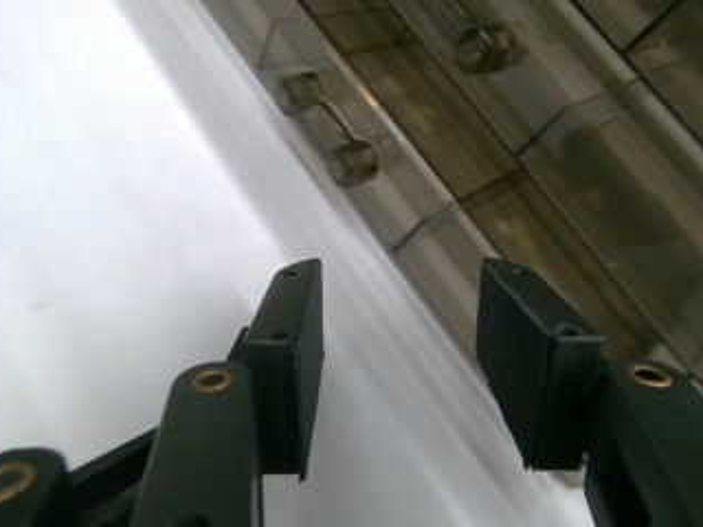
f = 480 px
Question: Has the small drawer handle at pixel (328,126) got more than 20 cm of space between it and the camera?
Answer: no

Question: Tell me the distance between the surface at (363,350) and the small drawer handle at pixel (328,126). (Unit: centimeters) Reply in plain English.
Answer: The straight-line distance between the surface at (363,350) and the small drawer handle at pixel (328,126) is 6.0 cm.

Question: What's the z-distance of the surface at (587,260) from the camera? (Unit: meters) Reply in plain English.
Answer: The surface at (587,260) is at a depth of 0.121 m.

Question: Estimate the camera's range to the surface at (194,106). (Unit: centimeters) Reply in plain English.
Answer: The surface at (194,106) sits 13.8 cm from the camera.

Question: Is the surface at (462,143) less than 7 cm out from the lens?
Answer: no

